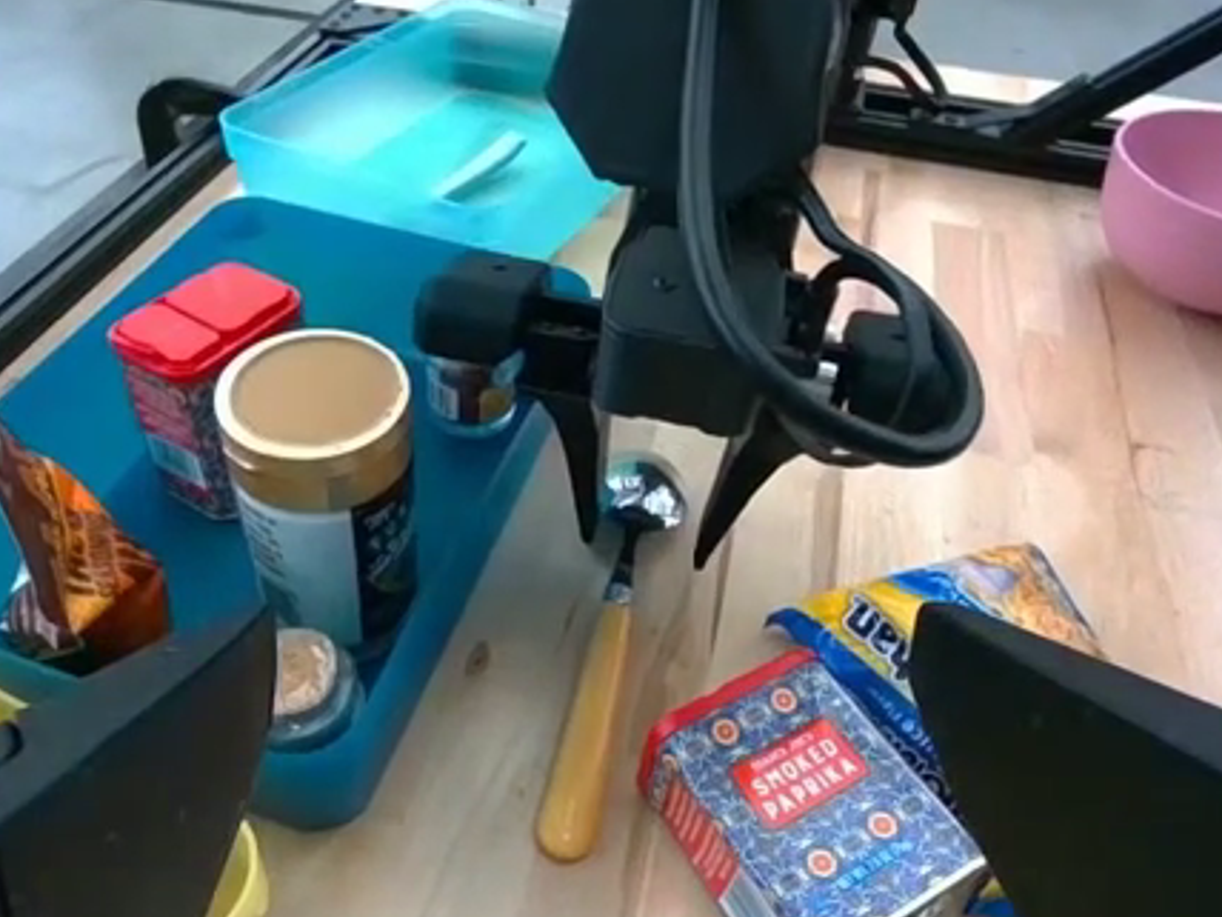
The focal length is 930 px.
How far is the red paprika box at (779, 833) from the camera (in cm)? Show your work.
Physical span ~ 6.9 cm
Edges: (707, 885), (895, 751)
Apparent span = sqrt((895 - 707)**2 + (885 - 751)**2) = 231 px
Distance = focal length * physical span / apparent span = 930 * 6.9 / 231 = 27.8 cm
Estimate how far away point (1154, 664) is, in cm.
35.5
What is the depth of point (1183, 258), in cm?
48.9
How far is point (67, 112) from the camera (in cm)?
269.7
